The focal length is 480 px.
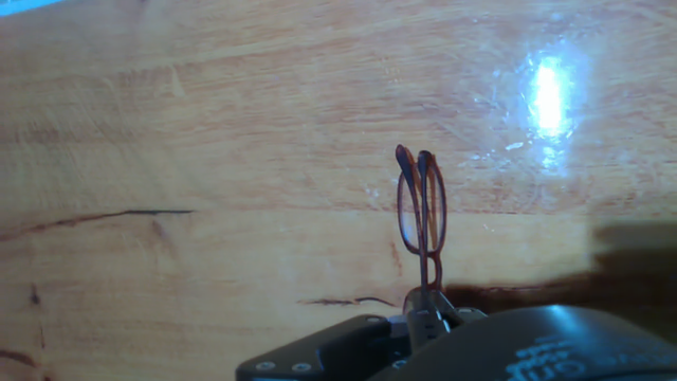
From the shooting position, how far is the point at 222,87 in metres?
0.324

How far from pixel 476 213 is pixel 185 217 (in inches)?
8.03

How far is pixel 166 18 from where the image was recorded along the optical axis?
341mm

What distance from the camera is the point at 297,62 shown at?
0.299 m

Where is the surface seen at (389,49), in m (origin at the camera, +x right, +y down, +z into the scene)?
(0.026, -0.082, 0.274)

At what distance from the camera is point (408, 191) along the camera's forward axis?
273 mm

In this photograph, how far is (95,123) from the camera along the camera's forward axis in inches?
14.81

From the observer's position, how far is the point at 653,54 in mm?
222

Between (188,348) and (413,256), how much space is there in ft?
0.611

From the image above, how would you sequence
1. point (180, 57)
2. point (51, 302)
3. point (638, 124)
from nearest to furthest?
point (638, 124)
point (180, 57)
point (51, 302)

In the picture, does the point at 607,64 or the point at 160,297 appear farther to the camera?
the point at 160,297

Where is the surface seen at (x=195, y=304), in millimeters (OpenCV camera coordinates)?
(-108, 80, 344)

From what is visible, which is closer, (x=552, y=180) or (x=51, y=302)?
(x=552, y=180)

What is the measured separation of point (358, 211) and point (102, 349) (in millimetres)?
255

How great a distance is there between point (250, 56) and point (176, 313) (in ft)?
0.630

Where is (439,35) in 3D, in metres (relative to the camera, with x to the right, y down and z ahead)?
(0.052, -0.086, 0.262)

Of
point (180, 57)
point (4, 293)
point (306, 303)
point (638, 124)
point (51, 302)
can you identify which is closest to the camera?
point (638, 124)

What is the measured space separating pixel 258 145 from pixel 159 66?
10.3 centimetres

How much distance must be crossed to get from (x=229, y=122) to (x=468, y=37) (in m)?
0.163

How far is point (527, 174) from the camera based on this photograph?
246 mm

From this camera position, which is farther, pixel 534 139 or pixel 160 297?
pixel 160 297

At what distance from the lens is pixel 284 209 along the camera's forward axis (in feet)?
1.012

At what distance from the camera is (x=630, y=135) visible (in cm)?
22.7
